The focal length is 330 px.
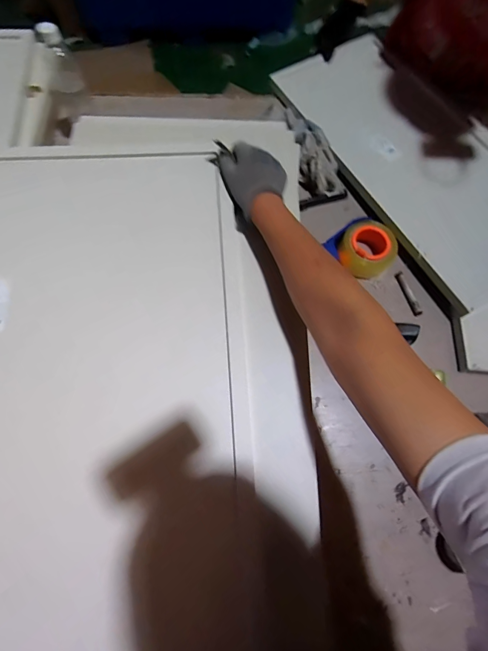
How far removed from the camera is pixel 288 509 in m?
0.369

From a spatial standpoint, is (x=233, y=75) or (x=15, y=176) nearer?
(x=15, y=176)

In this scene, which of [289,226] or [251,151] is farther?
[251,151]

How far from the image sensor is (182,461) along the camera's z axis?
371 millimetres

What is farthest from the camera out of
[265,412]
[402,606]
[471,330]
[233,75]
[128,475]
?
[233,75]

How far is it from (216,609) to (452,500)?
0.257 meters

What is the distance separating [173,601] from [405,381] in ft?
1.019

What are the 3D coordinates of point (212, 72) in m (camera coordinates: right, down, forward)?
(-0.162, -1.294, 1.688)

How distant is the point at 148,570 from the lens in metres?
0.334

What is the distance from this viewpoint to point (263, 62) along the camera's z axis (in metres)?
1.616

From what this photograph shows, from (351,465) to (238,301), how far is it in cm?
31.6

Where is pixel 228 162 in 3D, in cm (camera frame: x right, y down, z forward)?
(-2.2, -23.8, 48.4)

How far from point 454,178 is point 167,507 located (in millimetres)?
766

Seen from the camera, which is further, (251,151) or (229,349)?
(251,151)

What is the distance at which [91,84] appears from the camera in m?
1.800

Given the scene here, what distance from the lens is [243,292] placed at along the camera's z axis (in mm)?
461

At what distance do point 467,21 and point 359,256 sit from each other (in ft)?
1.388

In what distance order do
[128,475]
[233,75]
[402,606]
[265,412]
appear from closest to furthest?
[128,475] < [265,412] < [402,606] < [233,75]

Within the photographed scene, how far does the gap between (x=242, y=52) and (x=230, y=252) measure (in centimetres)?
167.1

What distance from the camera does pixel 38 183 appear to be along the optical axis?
49.9 cm

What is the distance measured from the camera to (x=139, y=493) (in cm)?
35.5

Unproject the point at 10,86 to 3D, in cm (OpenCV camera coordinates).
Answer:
(-44.2, -45.2, 62.3)

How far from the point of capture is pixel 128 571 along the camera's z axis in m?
0.330
